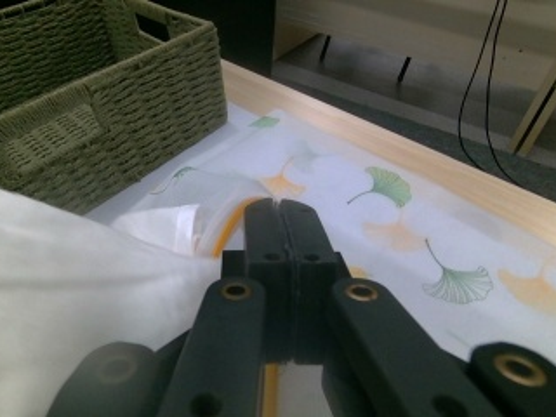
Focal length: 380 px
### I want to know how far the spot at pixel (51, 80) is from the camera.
514 mm, roughly.

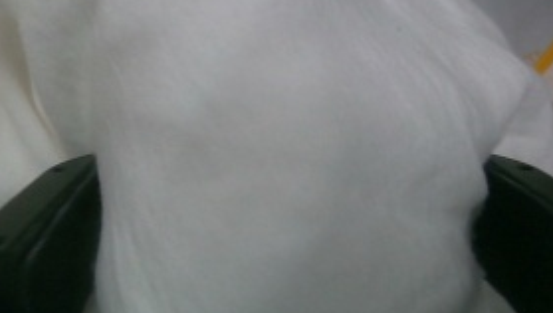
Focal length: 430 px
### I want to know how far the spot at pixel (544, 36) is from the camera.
188 mm, roughly.

